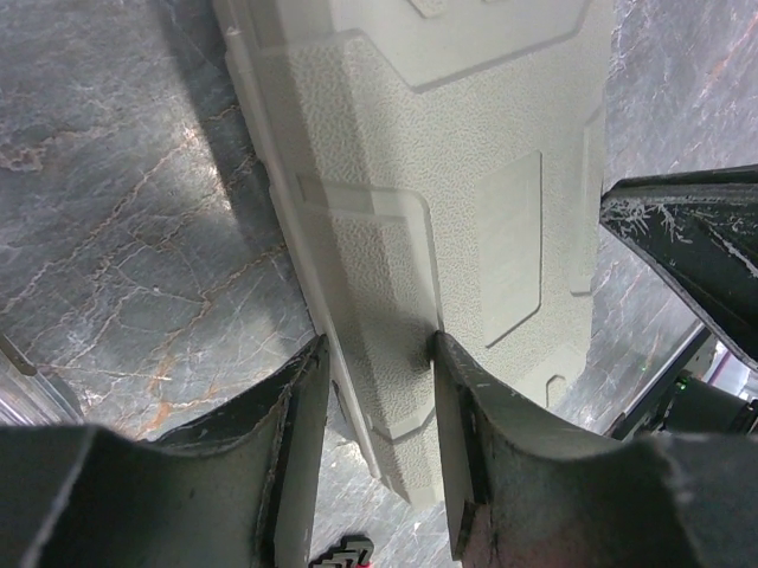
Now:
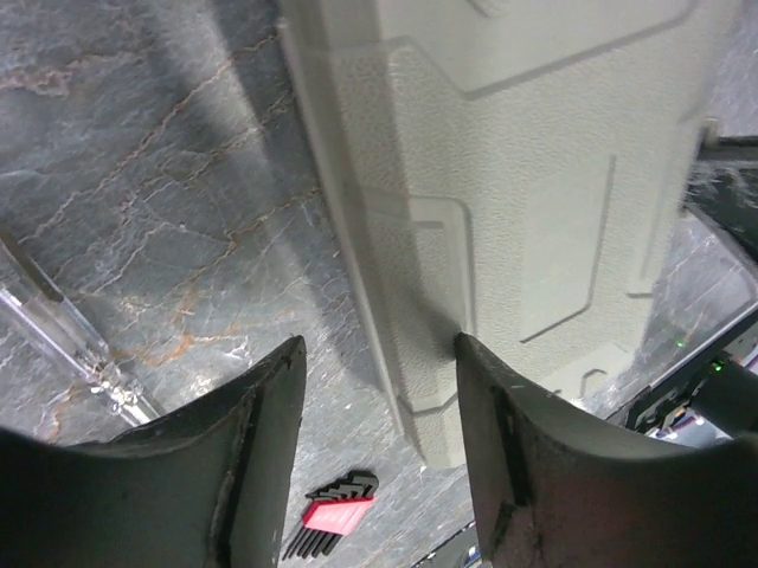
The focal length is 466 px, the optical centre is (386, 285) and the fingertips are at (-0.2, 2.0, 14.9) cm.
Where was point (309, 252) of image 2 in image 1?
[283, 306]
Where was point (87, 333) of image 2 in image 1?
[60, 407]
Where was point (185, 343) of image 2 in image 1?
[163, 411]
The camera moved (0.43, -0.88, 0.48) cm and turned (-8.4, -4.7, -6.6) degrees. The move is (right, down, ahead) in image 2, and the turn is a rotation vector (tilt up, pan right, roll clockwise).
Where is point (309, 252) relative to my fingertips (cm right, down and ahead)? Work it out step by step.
In image 1: (283, 306)
Lens distortion: small
Corrected for the turn = (283, 306) rotated by (8.4, 4.7, 6.6) degrees = (324, 228)
Shift in y = 228 - 252 = -24 px
Pixels from centre = 228 - 285 = -57 px
Depth = (focal length * move down - pixels from centre * move ahead) / shift = (466 * (-0.88) - (-57) * 0.48) / (-24) = (-410.08 - (-27.36)) / (-24) = -382.72 / (-24) = 15.9 cm
Right of the camera = (x - centre x) * depth / focal length = (309 - 386) * 15.9 / 466 = -2.6 cm
Down from the camera = (y - centre y) * depth / focal length = (252 - 285) * 15.9 / 466 = -1.1 cm
From the fingertips = (right, down, depth) - fingertips = (-2.6, -1.1, 15.9) - (-0.2, 2.0, 14.9) = (-2.4, -3.1, 1.0) cm
Between the fingers? no
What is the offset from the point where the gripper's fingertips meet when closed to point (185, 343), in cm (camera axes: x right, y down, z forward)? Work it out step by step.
In image 1: (163, 411)
Lens distortion: small
Corrected for the turn = (163, 411) rotated by (8.4, 4.7, 6.6) degrees = (205, 315)
Shift in y = 315 - 343 = -28 px
Pixels from centre = 315 - 285 = 30 px
Depth = (focal length * move down - pixels from centre * move ahead) / shift = (466 * (-0.88) - 30 * 0.48) / (-28) = (-410.08 - 14.4) / (-28) = -424.48 / (-28) = 15.2 cm
Right of the camera = (x - centre x) * depth / focal length = (185 - 386) * 15.2 / 466 = -6.6 cm
Down from the camera = (y - centre y) * depth / focal length = (343 - 285) * 15.2 / 466 = 1.9 cm
From the fingertips = (right, down, depth) - fingertips = (-6.6, 1.9, 15.2) - (-0.2, 2.0, 14.9) = (-6.4, -0.1, 0.3) cm
Between the fingers? no
